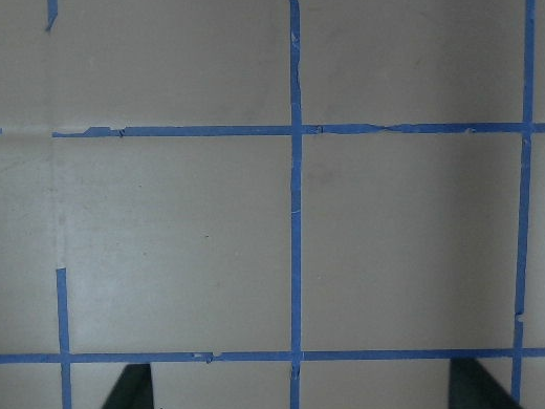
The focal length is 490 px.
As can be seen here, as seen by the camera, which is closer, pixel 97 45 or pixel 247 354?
pixel 97 45

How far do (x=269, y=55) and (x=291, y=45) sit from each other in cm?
2.4

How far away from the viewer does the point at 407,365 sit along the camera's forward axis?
1.740 ft

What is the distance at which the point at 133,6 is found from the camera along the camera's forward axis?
483 mm

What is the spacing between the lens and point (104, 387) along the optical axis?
0.524 meters

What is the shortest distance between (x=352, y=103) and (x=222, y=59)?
0.459ft

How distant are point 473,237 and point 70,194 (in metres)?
0.423

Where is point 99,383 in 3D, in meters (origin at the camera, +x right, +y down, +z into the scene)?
(-0.187, 0.192, 0.523)

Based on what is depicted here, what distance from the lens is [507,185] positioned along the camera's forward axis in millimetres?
512

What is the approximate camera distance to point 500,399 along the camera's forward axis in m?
0.121

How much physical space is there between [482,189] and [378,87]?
15.2 centimetres

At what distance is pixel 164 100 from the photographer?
0.494 metres

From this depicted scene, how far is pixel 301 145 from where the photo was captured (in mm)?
502

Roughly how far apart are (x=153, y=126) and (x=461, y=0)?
1.105ft

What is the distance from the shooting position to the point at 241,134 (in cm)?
50.0

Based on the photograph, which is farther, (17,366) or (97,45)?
(17,366)

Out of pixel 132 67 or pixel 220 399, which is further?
pixel 220 399

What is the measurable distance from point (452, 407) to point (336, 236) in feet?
1.210

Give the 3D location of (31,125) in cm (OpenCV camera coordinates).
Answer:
(-24.7, -8.1, 49.2)

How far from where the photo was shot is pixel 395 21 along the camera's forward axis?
49.2 cm

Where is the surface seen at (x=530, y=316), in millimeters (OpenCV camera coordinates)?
(276, 119, 528)
